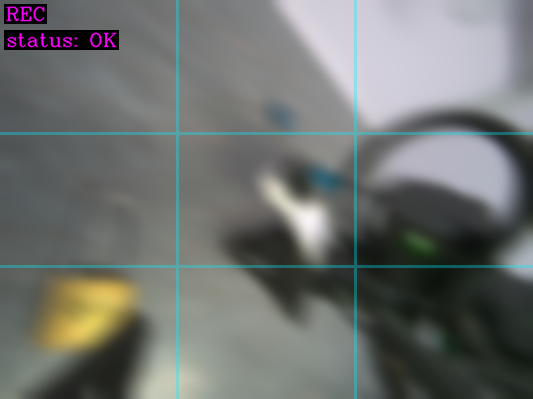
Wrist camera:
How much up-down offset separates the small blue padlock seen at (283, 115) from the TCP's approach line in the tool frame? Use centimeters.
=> up 3
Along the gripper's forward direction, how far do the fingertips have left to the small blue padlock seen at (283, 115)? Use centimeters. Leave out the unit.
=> 36
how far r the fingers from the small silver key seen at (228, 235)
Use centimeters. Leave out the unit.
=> 20
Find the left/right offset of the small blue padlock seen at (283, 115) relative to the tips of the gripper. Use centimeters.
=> right 6
